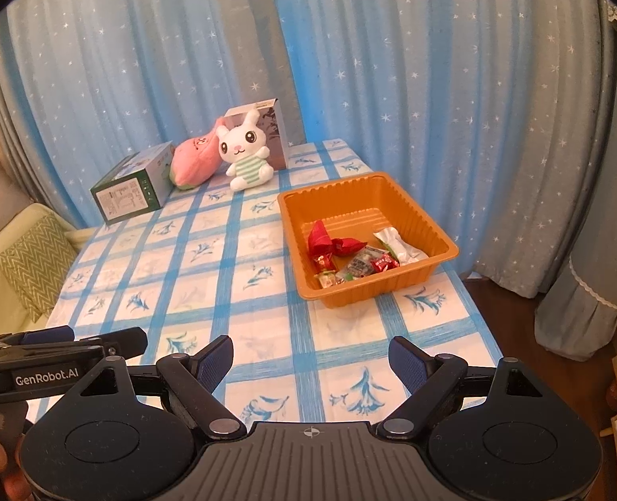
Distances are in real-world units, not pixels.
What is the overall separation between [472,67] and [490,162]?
36.5cm

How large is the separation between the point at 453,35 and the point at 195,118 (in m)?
0.930

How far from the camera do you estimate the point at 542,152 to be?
832 mm

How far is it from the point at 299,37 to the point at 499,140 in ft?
2.517

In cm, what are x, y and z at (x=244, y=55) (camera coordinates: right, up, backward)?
(-19.3, 60.1, -75.6)

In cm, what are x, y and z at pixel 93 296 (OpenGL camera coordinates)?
(-46.5, -9.2, -51.8)

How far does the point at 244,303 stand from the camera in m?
0.450

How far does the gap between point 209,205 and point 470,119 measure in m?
0.882

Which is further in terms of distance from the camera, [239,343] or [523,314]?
[523,314]

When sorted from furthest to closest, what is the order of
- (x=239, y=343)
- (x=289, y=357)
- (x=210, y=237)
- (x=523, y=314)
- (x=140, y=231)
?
1. (x=523, y=314)
2. (x=140, y=231)
3. (x=210, y=237)
4. (x=239, y=343)
5. (x=289, y=357)

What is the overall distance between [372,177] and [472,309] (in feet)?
1.052

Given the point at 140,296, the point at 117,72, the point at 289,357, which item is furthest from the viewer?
the point at 117,72

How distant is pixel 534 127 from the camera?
2.638 ft

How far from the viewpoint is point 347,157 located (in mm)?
805

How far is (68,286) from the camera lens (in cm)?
55.7

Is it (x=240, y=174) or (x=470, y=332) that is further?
(x=240, y=174)

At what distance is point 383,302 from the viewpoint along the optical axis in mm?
406

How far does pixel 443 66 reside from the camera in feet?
2.426

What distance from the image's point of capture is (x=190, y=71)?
84.7 cm

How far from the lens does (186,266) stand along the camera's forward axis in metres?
0.544

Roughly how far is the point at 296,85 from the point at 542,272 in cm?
131.5

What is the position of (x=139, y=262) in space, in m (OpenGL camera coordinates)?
(-0.372, -0.022, -0.582)

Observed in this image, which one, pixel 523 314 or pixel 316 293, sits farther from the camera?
pixel 523 314
